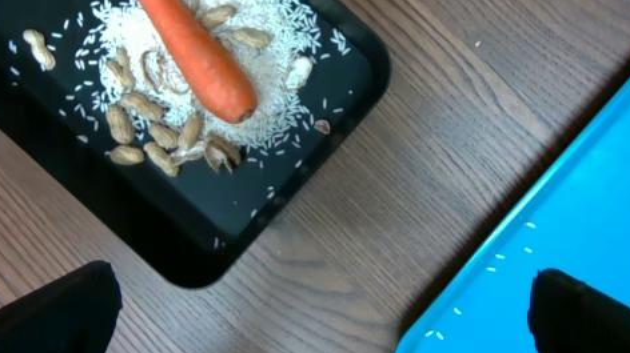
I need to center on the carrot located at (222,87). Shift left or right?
left

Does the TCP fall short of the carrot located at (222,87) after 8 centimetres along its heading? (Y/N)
Y

